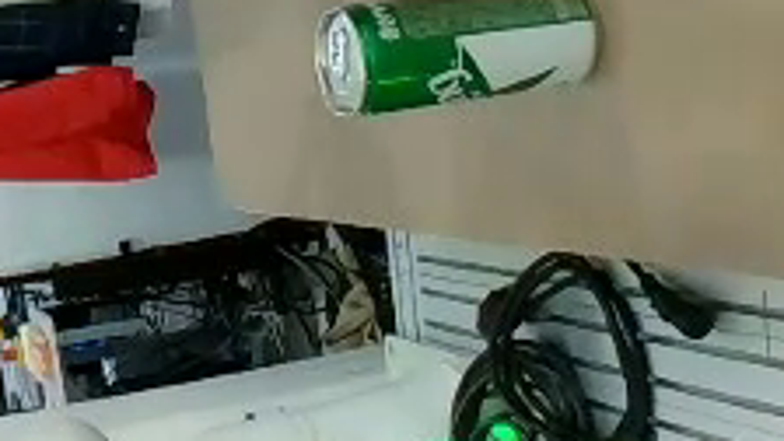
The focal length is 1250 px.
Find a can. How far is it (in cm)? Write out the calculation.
Pixel: (477, 43)
Endpoints: (316, 65), (597, 30)
Apparent size = sqrt((597 - 316)^2 + (65 - 30)^2) = 283 px
Actual size ≈ 14.0 cm
Depth = focal length * actual size / apparent size = 1250 * 14.0 / 283 = 61.8 cm
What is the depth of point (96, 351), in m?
3.954
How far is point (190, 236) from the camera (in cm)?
284.4
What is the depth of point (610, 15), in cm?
58.9
